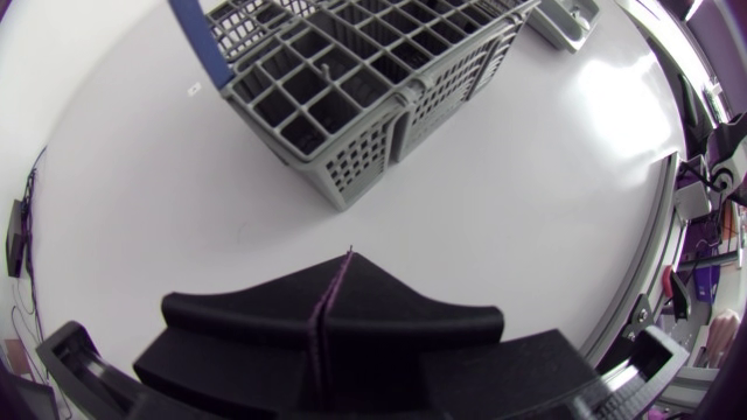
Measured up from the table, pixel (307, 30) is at 12.2 centimeters.
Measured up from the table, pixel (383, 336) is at 16.8 centimeters.
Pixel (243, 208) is 0.0 centimeters above the table.
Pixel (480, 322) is 17.0 centimeters above the table.
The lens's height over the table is 21.1 centimeters.
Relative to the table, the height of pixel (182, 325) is 17.1 centimeters.
